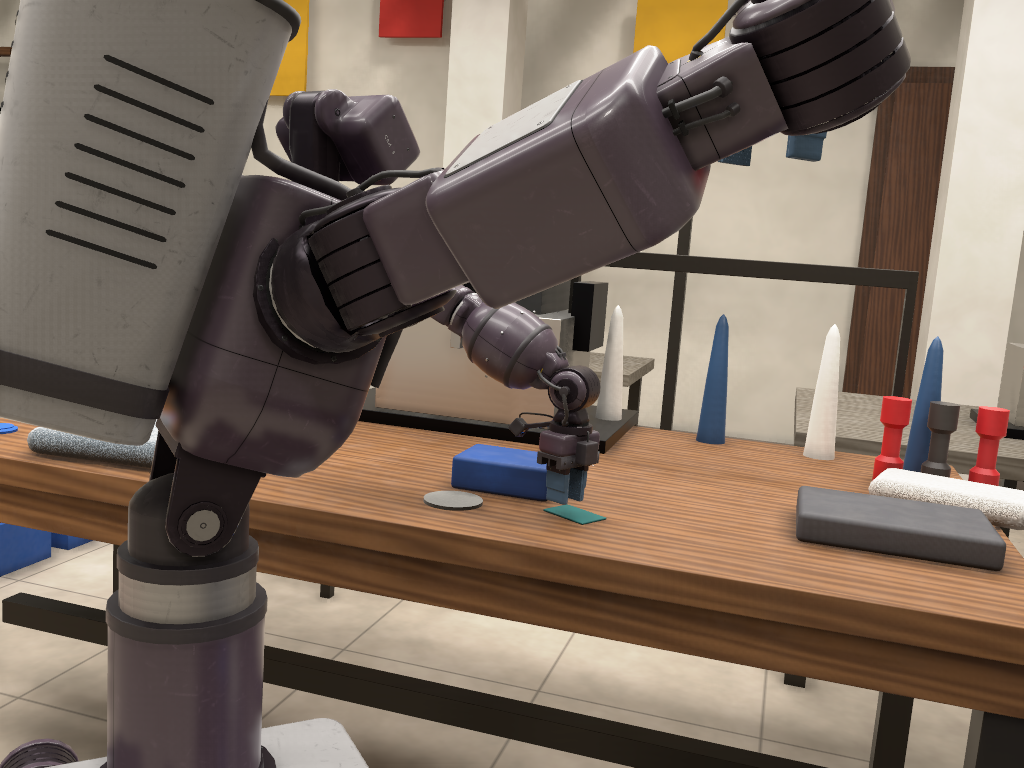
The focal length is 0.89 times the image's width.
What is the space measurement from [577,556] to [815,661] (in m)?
0.356

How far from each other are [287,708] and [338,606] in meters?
0.677

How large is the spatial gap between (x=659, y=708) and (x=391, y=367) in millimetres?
1196

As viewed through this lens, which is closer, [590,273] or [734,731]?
[734,731]

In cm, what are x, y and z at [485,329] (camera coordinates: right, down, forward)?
(-4.2, -8.7, 146.2)

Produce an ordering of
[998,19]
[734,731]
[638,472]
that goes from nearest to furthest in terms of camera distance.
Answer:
1. [638,472]
2. [734,731]
3. [998,19]

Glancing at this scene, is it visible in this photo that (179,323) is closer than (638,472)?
Yes

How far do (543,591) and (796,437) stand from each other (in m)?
1.402

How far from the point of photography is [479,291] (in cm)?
67.1

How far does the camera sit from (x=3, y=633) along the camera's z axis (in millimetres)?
2668

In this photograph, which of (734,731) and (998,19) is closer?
(734,731)

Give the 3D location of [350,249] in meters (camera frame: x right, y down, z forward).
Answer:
(-0.129, -0.107, 0.733)

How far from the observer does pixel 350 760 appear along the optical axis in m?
1.089

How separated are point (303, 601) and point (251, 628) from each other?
2.179 meters

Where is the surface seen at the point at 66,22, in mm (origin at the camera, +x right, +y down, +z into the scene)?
(-346, -281, 713)

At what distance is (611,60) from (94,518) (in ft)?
16.625

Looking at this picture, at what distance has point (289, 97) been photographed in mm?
965

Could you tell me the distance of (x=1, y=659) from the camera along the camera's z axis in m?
2.513

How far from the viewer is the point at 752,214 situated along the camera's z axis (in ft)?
18.907

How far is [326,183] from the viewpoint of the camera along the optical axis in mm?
852

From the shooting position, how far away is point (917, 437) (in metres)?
1.934

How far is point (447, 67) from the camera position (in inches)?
245.31

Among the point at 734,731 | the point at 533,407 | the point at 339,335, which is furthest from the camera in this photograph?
the point at 734,731
